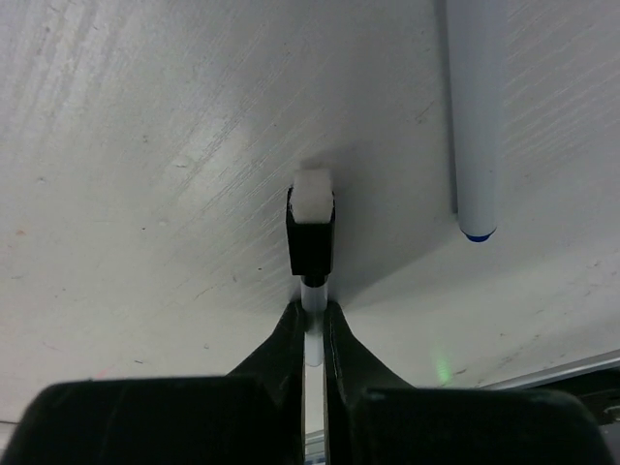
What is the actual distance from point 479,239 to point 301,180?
0.058 m

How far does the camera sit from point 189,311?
15.1 centimetres

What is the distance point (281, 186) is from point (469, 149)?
1.87 inches

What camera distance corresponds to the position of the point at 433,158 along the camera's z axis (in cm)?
9.4

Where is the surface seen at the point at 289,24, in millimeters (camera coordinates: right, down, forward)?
(-5, -40, 71)

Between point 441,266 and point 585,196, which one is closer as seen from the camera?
point 585,196

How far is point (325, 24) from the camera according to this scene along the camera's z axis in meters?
0.071

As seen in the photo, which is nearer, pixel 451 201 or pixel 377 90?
pixel 377 90

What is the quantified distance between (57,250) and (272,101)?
91 millimetres

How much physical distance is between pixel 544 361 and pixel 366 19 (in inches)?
7.41

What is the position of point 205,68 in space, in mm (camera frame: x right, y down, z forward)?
(-23, -35, 77)

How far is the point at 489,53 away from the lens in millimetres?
72

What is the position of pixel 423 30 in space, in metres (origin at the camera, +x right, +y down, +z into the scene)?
(0.020, -0.040, 0.072)

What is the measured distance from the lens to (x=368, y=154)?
3.69 inches

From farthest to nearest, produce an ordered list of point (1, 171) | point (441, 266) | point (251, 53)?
1. point (441, 266)
2. point (1, 171)
3. point (251, 53)

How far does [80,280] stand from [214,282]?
4.8 centimetres

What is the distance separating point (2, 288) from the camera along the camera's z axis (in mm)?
138

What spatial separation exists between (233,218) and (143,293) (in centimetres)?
5.6

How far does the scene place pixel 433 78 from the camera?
3.11 inches

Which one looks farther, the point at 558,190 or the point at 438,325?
the point at 438,325

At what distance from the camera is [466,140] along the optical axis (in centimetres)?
8.8

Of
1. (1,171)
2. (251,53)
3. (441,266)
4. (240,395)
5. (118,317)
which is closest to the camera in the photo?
(240,395)

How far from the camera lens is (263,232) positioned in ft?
0.380
